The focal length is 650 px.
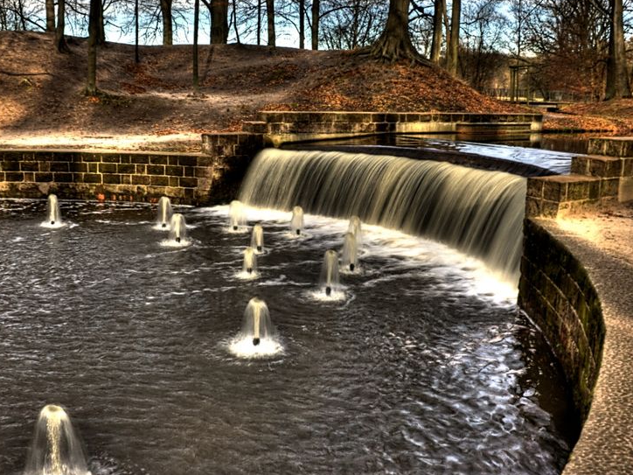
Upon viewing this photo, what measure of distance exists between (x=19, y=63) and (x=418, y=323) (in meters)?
23.7

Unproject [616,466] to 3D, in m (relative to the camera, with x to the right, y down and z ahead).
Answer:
(1.18, 0.90, 2.63)

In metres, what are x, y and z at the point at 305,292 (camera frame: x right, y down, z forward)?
(-0.13, 0.65, 7.67)

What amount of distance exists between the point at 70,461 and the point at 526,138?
16462 mm

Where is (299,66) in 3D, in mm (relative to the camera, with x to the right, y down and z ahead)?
(-786, -7808, 29519)

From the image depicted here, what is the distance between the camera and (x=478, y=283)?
319 inches

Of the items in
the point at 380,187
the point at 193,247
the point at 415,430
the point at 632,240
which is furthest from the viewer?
the point at 380,187

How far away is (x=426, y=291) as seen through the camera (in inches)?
307

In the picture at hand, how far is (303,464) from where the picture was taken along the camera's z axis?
167 inches

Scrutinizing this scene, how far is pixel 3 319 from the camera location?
667cm

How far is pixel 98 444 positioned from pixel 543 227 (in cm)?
473

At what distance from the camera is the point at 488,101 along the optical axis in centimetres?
2351

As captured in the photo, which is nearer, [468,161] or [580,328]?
[580,328]

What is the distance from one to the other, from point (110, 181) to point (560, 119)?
16.4m

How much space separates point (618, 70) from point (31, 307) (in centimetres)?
2730

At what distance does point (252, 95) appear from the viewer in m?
26.4

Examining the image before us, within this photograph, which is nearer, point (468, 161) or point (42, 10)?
point (468, 161)

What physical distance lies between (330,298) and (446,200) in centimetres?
379

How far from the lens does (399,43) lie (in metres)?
23.5

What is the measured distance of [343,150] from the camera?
13.8 m

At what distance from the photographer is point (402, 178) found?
460 inches

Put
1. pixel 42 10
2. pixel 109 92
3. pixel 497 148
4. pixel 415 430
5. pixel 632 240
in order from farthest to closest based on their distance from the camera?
pixel 42 10 → pixel 109 92 → pixel 497 148 → pixel 632 240 → pixel 415 430
